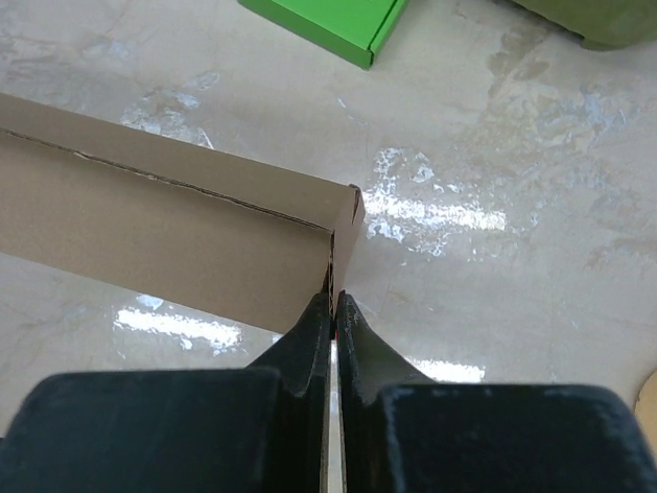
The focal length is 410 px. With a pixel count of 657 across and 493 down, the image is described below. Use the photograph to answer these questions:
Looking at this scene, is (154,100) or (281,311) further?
(154,100)

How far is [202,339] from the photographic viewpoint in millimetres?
344

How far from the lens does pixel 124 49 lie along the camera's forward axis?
1.150 feet

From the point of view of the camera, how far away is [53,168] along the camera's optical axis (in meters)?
0.169

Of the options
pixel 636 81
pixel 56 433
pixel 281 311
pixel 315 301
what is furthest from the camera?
pixel 636 81

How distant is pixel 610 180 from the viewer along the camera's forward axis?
32.0cm

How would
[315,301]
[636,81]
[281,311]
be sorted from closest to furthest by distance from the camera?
[315,301] < [281,311] < [636,81]

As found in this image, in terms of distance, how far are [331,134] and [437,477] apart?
12.86 inches

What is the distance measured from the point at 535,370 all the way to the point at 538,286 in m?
0.067

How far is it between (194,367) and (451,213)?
0.247 metres

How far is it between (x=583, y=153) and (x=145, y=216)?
324 millimetres

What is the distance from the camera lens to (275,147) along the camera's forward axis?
0.340m

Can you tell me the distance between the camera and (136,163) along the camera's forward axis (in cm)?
16.7

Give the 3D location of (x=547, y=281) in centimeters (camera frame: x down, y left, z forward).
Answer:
(2.8, -17.6, 32.3)

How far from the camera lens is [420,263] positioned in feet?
1.085

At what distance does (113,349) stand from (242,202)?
0.265m

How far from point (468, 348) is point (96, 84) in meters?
0.381

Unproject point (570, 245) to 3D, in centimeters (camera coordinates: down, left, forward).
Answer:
(0.0, -19.4, 32.2)

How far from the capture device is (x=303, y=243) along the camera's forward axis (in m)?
0.154

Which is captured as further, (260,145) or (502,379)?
(260,145)

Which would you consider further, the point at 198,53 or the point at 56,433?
the point at 198,53

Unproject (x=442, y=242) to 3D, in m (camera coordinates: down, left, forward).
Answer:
(-0.003, -0.092, 0.330)

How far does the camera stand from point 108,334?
13.77 inches
